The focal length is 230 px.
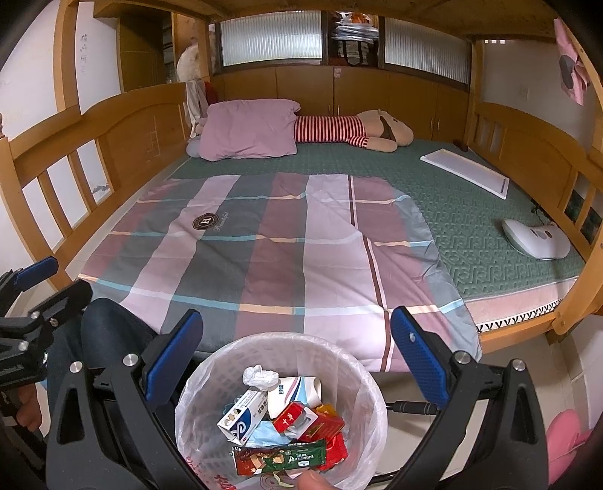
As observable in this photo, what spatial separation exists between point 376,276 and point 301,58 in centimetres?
155.7

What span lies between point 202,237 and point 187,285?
0.554 feet

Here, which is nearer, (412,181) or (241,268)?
(241,268)

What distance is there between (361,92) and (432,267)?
4.479 ft

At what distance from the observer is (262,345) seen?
328 millimetres

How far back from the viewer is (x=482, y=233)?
562 millimetres

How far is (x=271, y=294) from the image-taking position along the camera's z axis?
0.438m

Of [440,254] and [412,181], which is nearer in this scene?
[440,254]

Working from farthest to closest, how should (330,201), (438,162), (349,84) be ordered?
(349,84) > (438,162) > (330,201)

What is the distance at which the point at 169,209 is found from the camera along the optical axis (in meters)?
0.705

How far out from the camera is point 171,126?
976 mm

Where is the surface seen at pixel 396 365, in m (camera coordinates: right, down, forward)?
(0.178, 0.221, 0.356)

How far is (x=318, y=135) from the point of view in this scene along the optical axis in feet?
3.816

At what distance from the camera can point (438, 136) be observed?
1381 mm

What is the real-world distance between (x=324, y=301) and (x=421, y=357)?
1.144 ft

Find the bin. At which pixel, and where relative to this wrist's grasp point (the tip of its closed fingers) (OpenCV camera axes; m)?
(210, 366), offset (-0.134, 0.146, 0.168)

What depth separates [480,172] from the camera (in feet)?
3.092

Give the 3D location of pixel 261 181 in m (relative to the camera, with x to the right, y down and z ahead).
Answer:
(-0.138, -0.235, 0.824)
